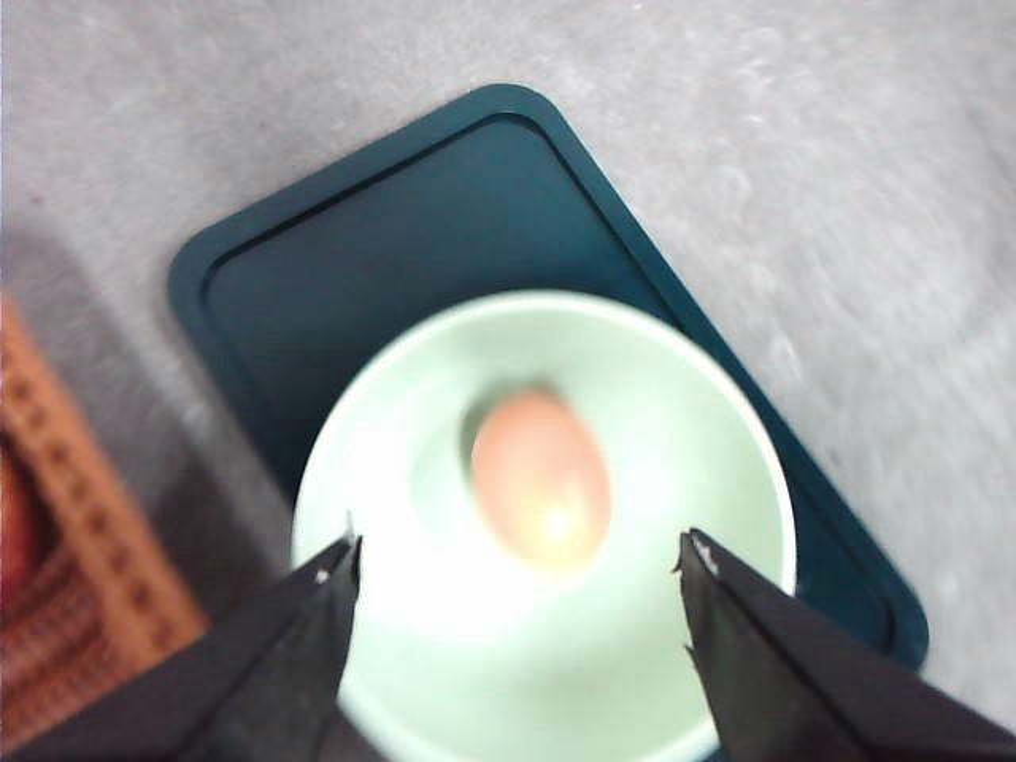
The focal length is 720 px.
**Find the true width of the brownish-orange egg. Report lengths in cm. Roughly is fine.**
about 4 centimeters

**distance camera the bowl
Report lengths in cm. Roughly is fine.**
about 22 centimeters

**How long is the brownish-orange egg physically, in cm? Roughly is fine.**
about 6 centimeters

